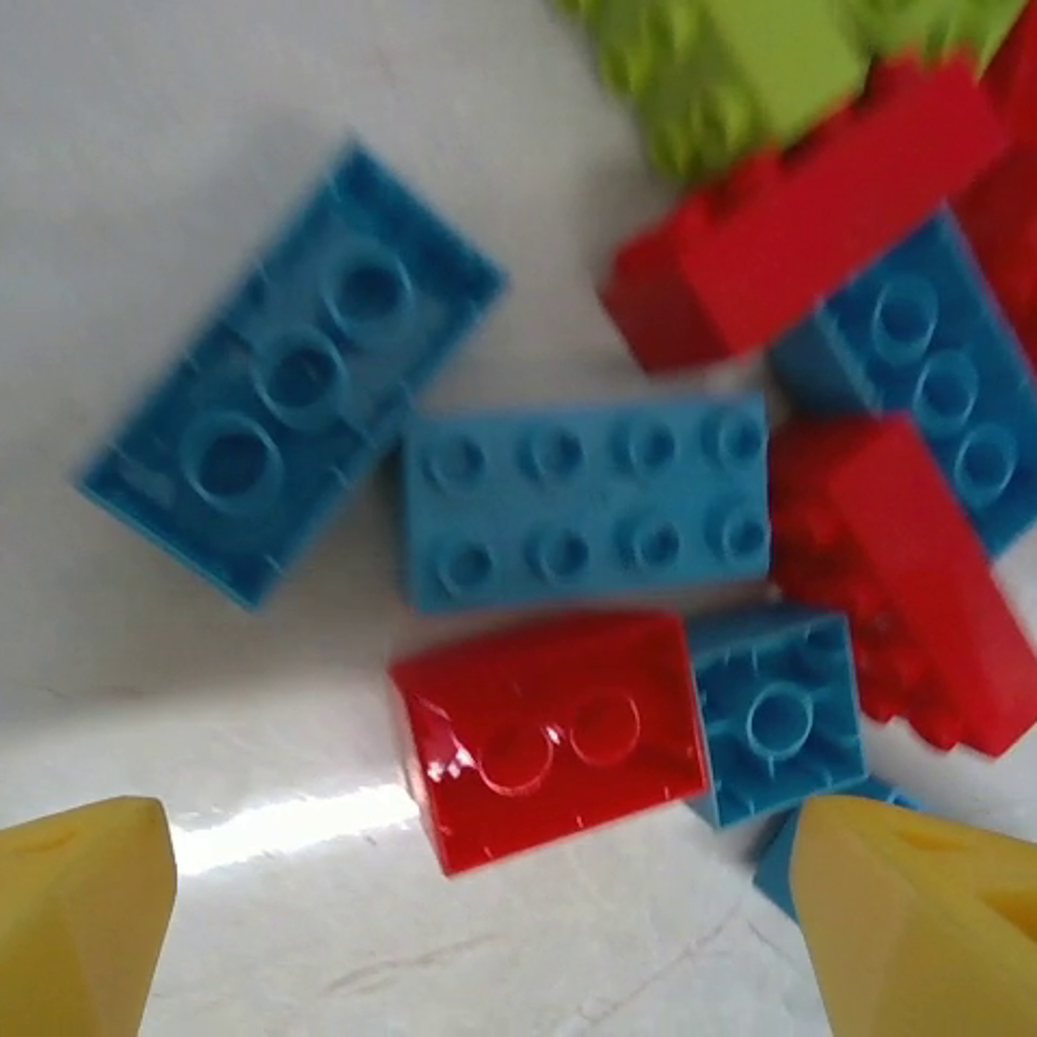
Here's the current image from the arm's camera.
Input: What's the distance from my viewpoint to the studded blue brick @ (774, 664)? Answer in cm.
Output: 15.2 cm
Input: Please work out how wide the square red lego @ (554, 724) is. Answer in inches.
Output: 1.4 in
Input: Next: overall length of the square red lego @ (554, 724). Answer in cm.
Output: 4.8 cm
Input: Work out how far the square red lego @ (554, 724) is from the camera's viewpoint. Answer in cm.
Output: 13.9 cm
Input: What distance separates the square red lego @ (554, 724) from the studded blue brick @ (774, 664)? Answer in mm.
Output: 43 mm
